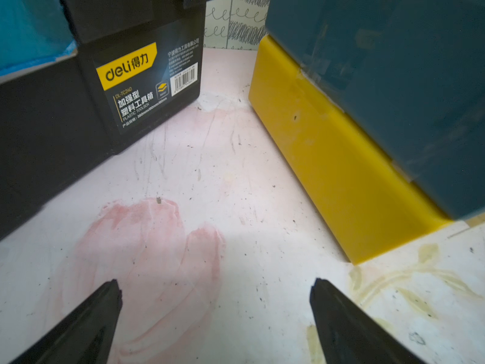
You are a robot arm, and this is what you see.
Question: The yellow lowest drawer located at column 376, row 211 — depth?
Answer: 12.9 cm or so.

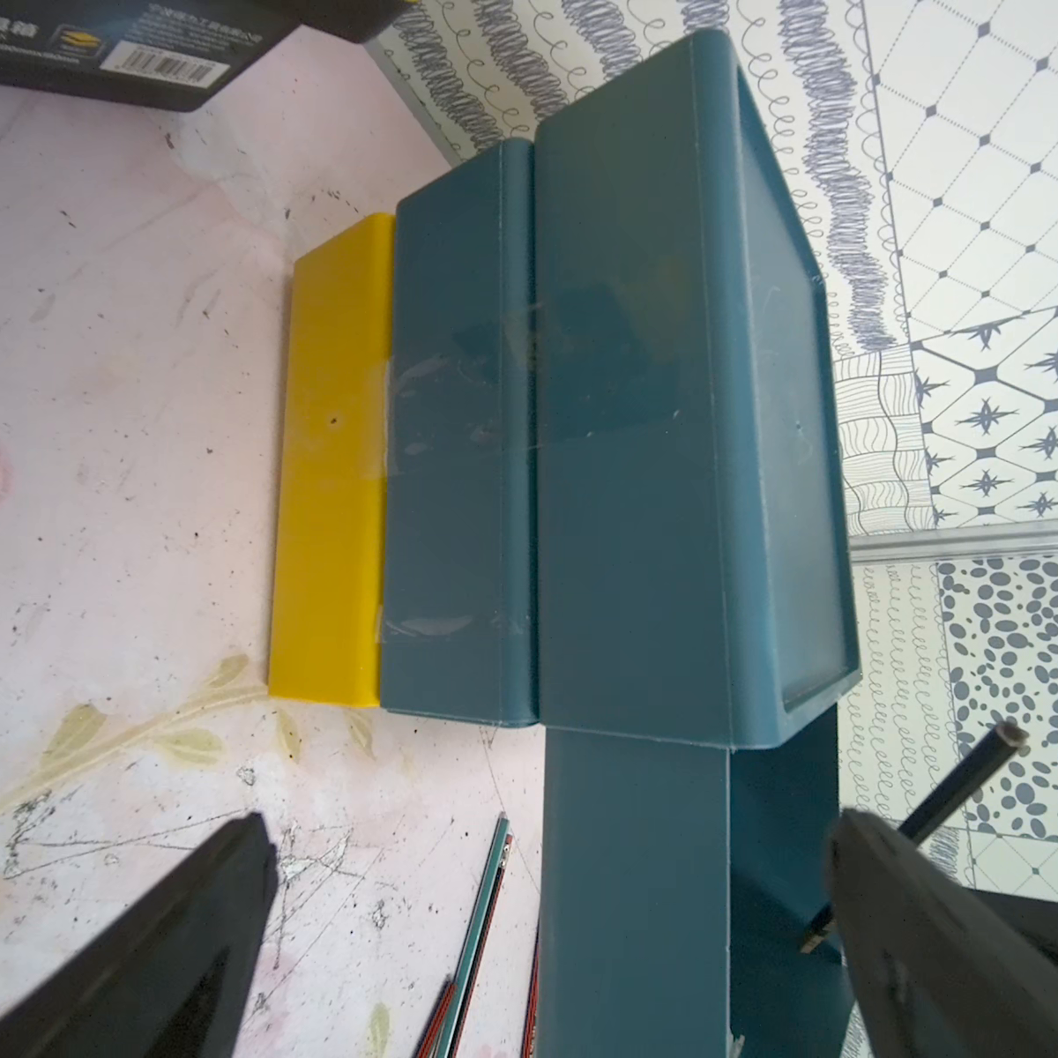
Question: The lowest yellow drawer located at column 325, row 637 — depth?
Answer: 24.6 cm or so.

